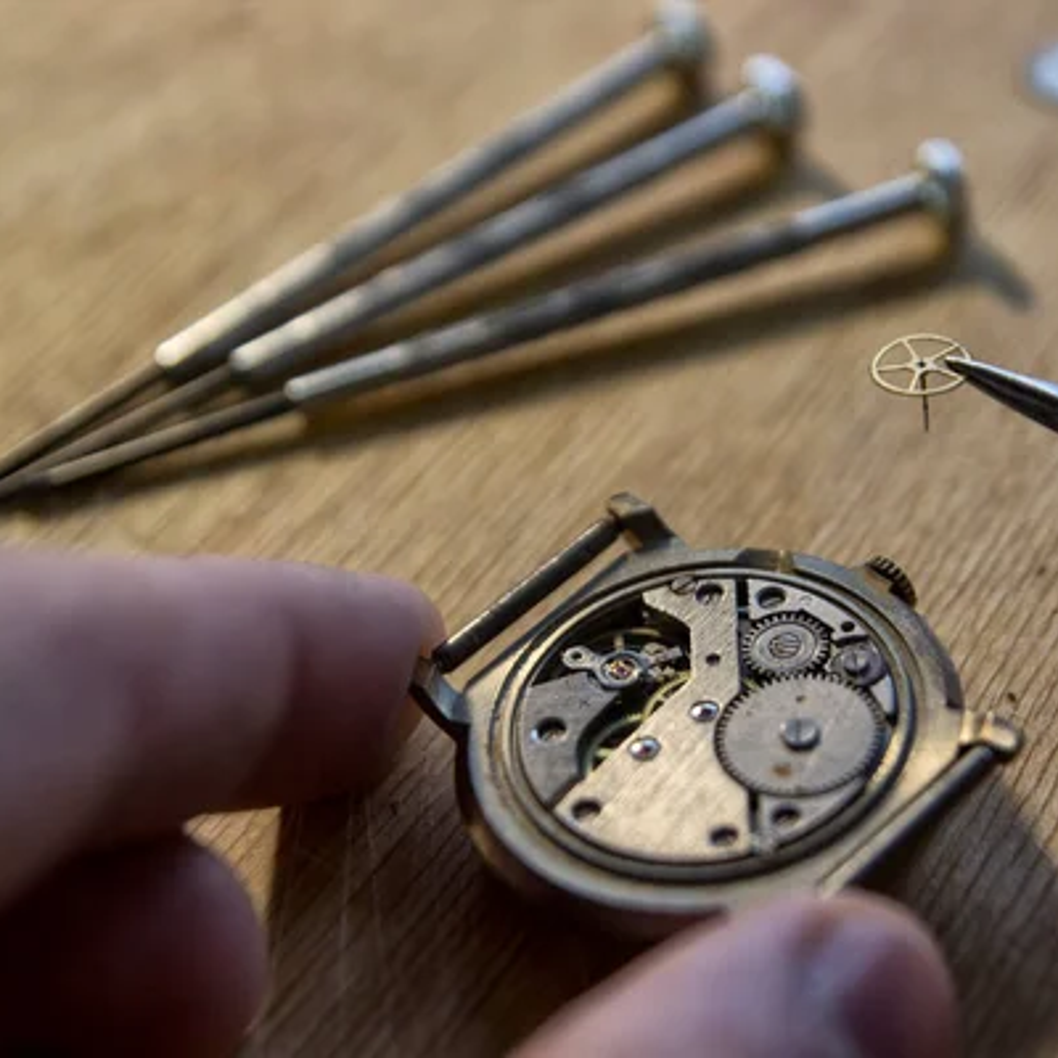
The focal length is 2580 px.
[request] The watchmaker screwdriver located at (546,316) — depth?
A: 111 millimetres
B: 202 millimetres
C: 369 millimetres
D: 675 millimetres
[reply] B
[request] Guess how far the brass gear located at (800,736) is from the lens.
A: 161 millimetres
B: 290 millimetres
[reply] A
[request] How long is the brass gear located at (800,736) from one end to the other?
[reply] 11 millimetres
